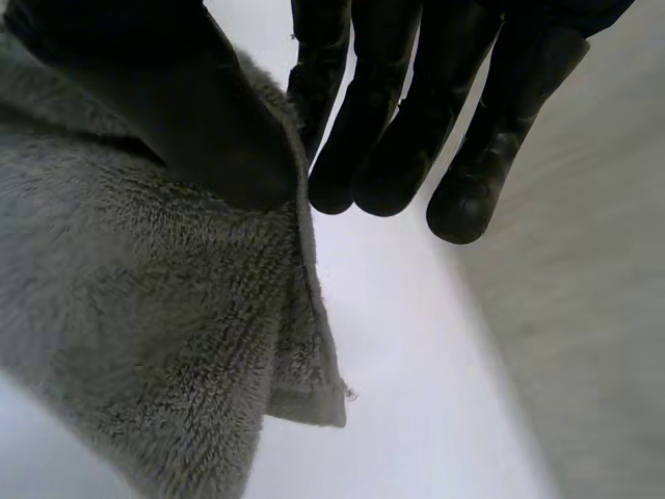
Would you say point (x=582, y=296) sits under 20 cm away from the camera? no
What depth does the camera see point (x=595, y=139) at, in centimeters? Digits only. 57.8
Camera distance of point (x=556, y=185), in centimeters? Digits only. 61.2
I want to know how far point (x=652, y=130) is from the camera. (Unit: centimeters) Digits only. 53.3
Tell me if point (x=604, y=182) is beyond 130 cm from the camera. no
